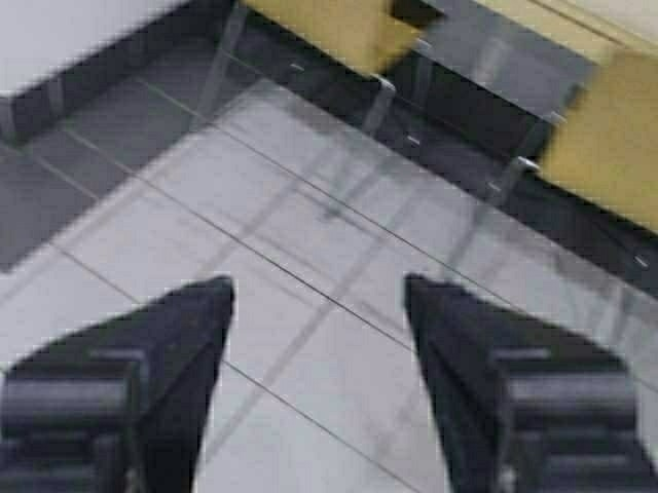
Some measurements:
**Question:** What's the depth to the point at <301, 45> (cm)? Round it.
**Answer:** About 218 centimeters.

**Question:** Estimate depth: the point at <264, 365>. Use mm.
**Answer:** The camera is 1504 millimeters from the point at <264, 365>.

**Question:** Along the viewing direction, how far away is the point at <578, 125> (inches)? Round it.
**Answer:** Looks like 48 inches.

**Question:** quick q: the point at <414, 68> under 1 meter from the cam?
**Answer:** no

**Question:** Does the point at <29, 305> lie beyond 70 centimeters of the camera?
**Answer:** yes

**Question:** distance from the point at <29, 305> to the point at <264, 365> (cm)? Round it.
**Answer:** The distance is about 53 centimeters.

